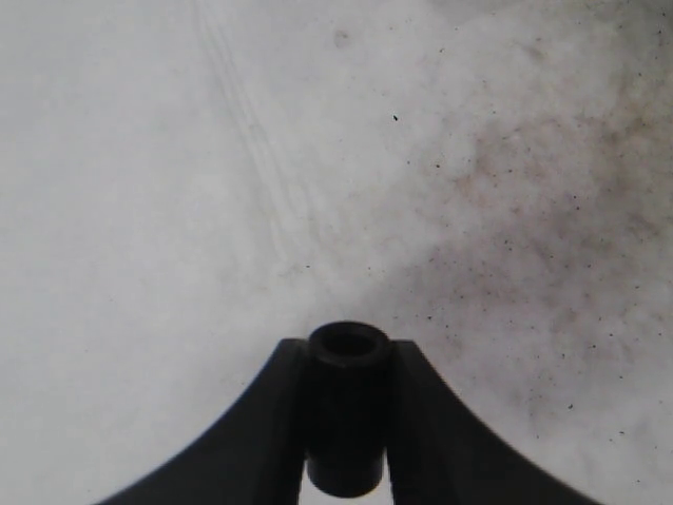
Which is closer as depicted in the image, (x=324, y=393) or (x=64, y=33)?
(x=324, y=393)

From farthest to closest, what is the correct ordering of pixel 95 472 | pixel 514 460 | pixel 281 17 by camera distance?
pixel 281 17
pixel 95 472
pixel 514 460

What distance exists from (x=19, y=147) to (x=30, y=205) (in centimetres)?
3.4

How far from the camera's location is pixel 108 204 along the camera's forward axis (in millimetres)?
272

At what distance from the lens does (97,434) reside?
25.5 centimetres

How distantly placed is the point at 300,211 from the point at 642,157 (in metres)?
0.17

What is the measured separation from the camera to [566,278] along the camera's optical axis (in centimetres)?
24.2

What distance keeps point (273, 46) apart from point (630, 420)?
247 mm

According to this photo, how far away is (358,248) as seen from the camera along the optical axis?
254mm

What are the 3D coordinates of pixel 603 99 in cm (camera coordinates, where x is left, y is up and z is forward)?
(-12.9, 7.4, 25.1)

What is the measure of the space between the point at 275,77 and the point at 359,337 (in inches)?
7.63

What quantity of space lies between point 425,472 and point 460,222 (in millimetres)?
187

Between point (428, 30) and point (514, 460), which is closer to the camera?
point (514, 460)

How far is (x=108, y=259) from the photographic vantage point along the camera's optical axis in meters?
0.27

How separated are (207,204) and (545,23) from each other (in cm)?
19.4

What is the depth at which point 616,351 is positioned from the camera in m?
0.23

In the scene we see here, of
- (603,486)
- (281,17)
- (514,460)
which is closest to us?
(514,460)

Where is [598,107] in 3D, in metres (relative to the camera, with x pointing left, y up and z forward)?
(-0.127, 0.070, 0.251)

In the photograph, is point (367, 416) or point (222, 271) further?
point (222, 271)

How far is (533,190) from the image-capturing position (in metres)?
0.25

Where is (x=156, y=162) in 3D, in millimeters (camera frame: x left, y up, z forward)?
(94, 47, 272)

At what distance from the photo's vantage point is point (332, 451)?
11.4cm

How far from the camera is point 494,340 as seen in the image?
9.50 inches
